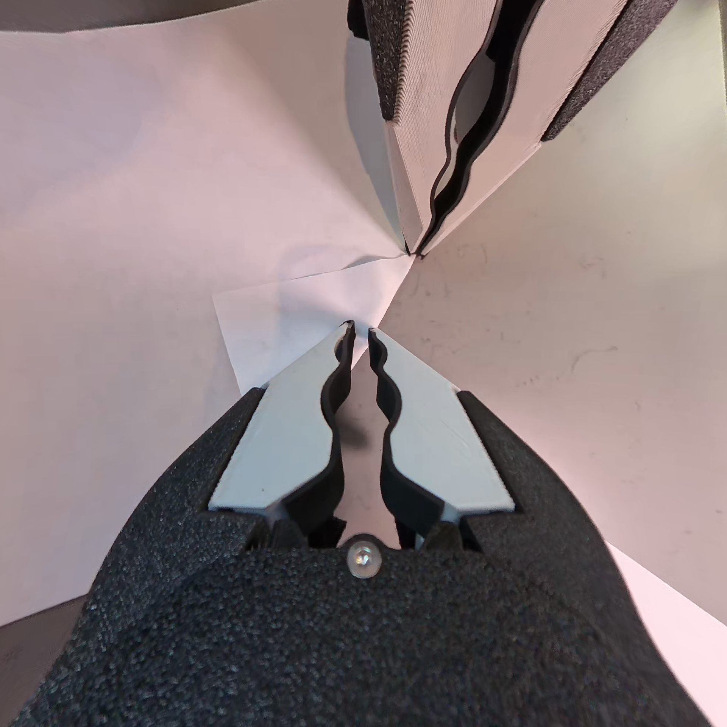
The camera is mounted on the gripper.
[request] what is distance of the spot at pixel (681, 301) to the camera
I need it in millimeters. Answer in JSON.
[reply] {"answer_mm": 222}
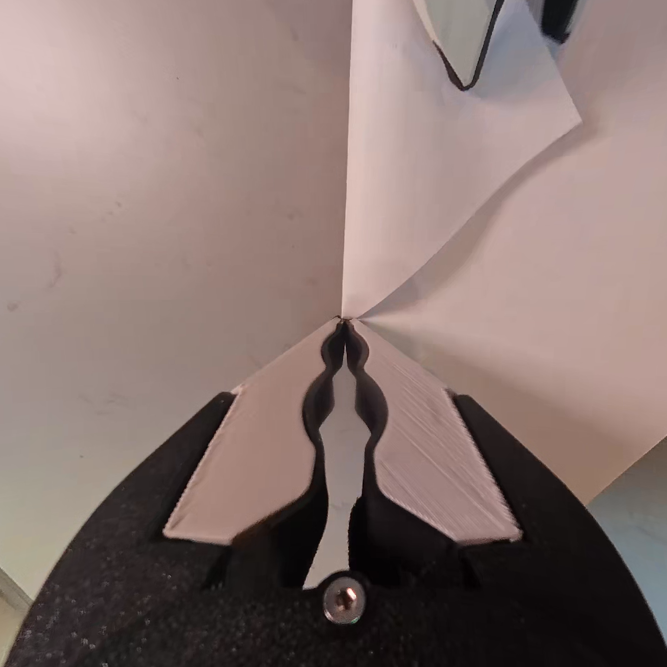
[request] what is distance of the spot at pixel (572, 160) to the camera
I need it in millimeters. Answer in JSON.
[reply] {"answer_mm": 124}
